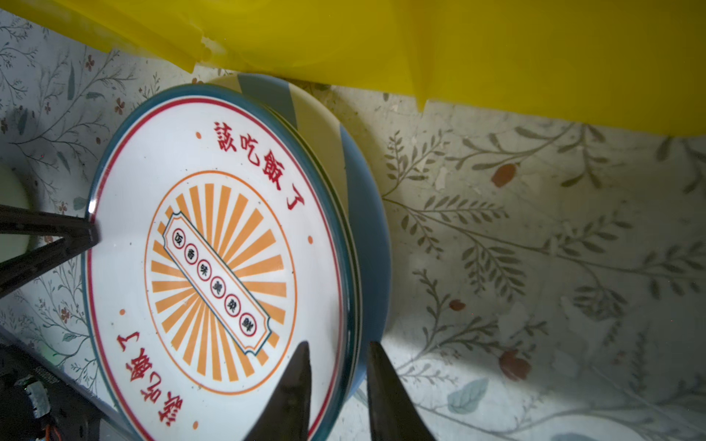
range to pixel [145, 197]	16.5 centimetres
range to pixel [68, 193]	25.2 centimetres
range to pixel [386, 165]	13.0 centimetres
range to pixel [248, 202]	13.6 centimetres
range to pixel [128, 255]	17.3 centimetres
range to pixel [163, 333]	16.5 centimetres
